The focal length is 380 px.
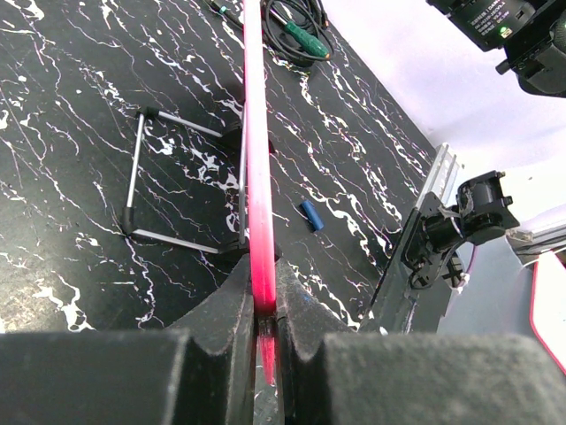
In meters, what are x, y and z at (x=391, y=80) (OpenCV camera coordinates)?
(0.227, -0.278, 0.812)

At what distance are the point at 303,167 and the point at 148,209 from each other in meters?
0.241

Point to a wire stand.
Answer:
[168,176]

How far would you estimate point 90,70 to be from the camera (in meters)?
0.401

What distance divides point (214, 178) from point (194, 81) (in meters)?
0.139

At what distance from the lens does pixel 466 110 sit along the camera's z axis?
31.10 inches

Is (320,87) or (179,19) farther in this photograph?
(320,87)

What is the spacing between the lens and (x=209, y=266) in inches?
15.48

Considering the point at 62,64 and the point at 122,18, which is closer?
the point at 62,64

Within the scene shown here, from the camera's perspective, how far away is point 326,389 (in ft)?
0.113

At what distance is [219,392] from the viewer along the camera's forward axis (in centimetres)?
5.1

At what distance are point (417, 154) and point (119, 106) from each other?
573 millimetres

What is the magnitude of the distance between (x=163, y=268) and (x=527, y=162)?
0.770 m

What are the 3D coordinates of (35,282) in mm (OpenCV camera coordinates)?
(-197, 55, 295)

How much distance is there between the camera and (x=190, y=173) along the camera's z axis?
424 millimetres

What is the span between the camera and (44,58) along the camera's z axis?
1.229 feet

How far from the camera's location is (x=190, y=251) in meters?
0.386
